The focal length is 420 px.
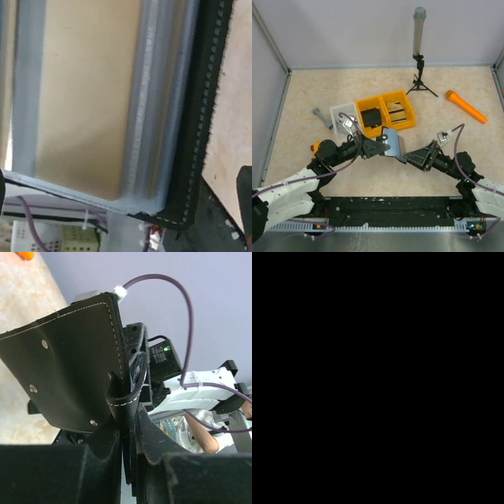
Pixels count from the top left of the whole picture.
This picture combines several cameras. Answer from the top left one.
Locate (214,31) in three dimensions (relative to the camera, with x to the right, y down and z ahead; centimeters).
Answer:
(2.8, -3.0, 13.1)

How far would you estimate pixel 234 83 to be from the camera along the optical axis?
397mm

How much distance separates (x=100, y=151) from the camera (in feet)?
0.489

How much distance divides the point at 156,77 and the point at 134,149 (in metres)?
0.026

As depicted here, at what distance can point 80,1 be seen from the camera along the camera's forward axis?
14.0cm

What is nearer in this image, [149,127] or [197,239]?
[149,127]

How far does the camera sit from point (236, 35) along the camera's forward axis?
403 mm

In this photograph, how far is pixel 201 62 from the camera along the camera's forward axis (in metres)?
0.134

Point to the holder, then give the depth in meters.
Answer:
[104,66], 0.141 meters

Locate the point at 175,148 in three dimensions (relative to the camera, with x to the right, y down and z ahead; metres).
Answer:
(0.017, 0.008, 0.144)

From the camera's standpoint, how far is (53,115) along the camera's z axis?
15.6 cm

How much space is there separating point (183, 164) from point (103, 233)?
0.812m

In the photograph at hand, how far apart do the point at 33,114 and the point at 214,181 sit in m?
0.289

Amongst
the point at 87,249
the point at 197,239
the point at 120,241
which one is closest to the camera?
the point at 197,239

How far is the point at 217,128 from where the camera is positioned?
422 millimetres

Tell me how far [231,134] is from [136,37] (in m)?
0.277

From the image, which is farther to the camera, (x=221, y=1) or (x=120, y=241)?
(x=120, y=241)

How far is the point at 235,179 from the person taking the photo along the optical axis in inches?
14.68
